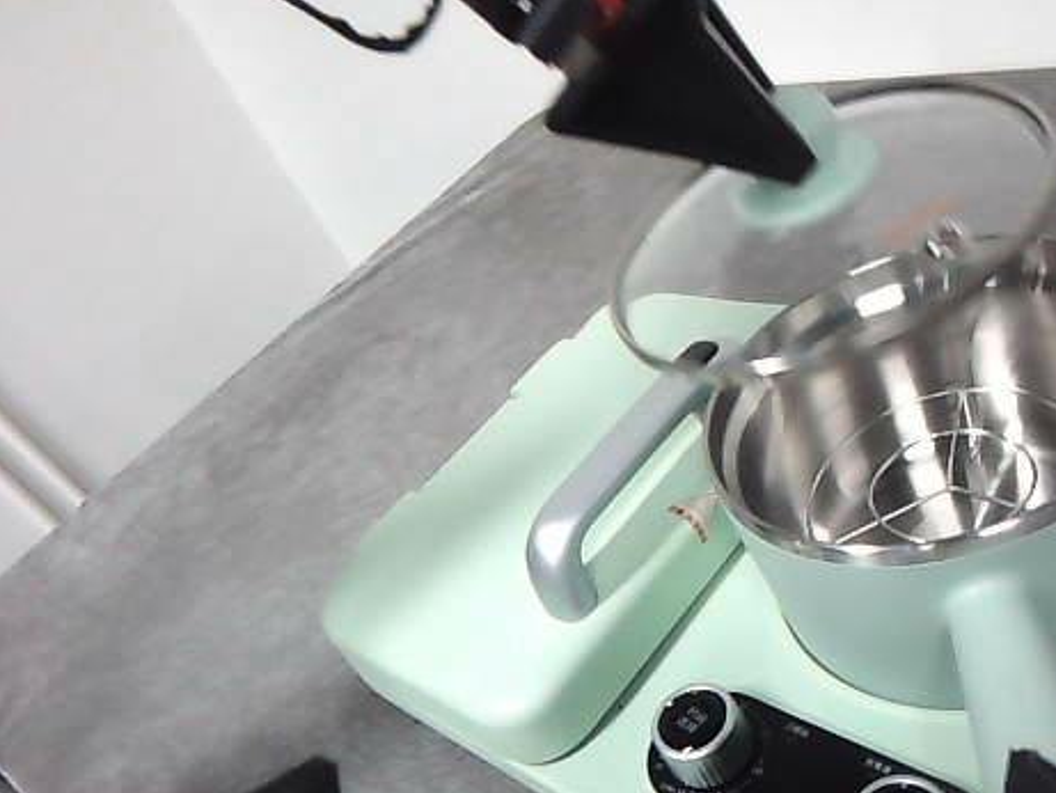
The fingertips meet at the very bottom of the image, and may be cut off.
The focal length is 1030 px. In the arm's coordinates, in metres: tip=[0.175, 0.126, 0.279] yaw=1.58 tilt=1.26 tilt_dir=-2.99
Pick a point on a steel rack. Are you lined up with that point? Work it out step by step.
Steel rack: pixel (951, 464)
Spot straight below the gripper: below the image
Gap right in the image ≈ 0.044 m
Gap up in the image ≈ 0.210 m
Image right, in the arm's axes = (cos(yaw), sin(yaw)) = (cos(1.58), sin(1.58)) = (-0.009, 1.000)
Image up, in the arm's axes = (-sin(yaw), cos(yaw)) = (-1.000, -0.009)
Move = gap right · image right + gap up · image up = 0.044 · (-0.009, 1.000) + 0.210 · (-1.000, -0.009) = (-0.210, 0.042) m
Target = tip + move = (0.175, 0.126) + (-0.210, 0.042) = (-0.035, 0.168) m
Distance to move = √((-0.210)² + 0.042²) = 0.214 m
Lined up (within 0.02 m)? 0.214 ≥ 0.02, so no
